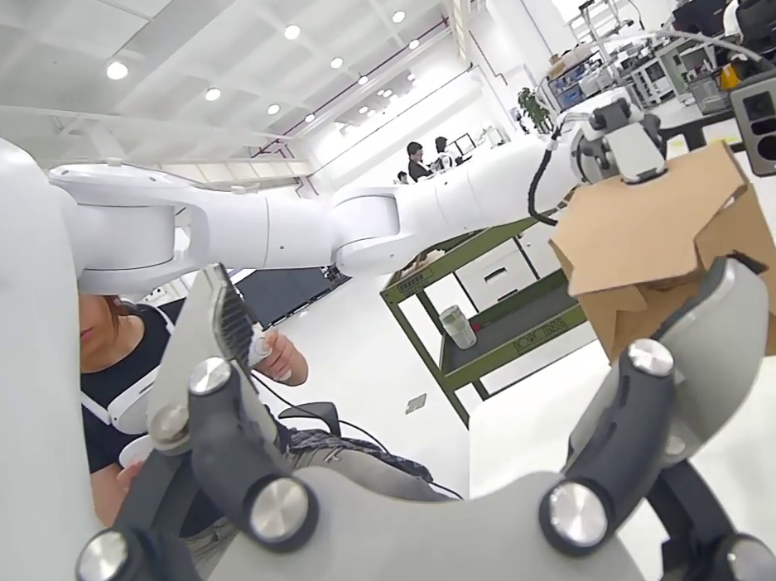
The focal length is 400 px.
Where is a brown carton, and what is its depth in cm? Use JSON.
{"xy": [674, 250], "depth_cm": 14.0}
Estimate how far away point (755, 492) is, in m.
0.309
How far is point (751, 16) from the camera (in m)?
3.250
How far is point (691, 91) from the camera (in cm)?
401.7
